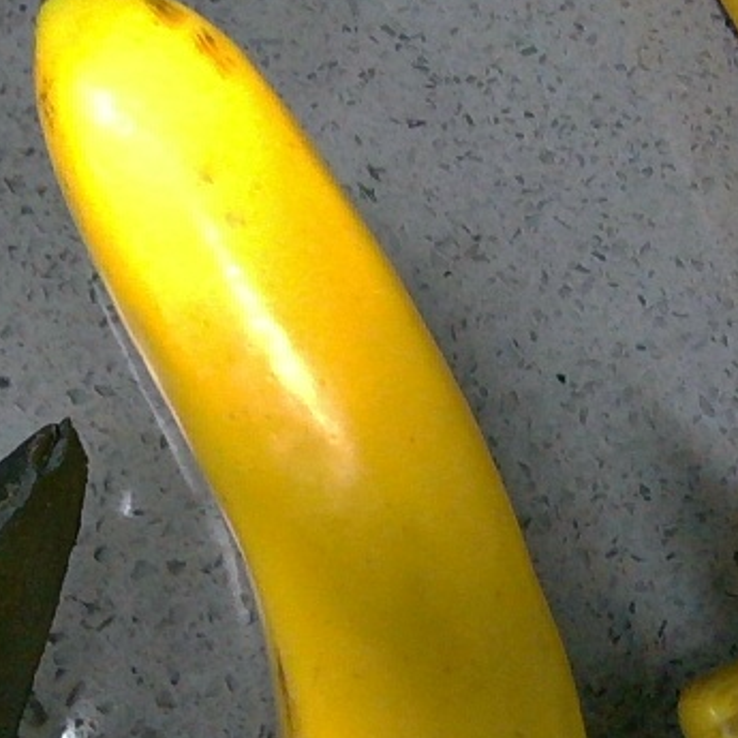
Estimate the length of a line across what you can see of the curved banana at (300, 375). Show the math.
Physical span: about 3.6 cm
Edge pixels: (180, 423), (425, 326)
Span in pixels = sqrt((425 - 180)^2 + (423 - 326)^2) = 264 px
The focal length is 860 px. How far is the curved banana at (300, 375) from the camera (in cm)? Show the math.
Distance from the camera = focal length * physical span / span in pixels = 860 * 3.6 / 264 = 11.7 cm
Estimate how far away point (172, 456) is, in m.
0.137
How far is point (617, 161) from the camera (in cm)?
17.1
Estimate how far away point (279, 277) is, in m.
0.112
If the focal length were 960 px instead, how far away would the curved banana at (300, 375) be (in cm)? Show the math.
Distance from the camera = focal length * physical span / span in pixels = 960 * 3.6 / 264 = 13.1 cm
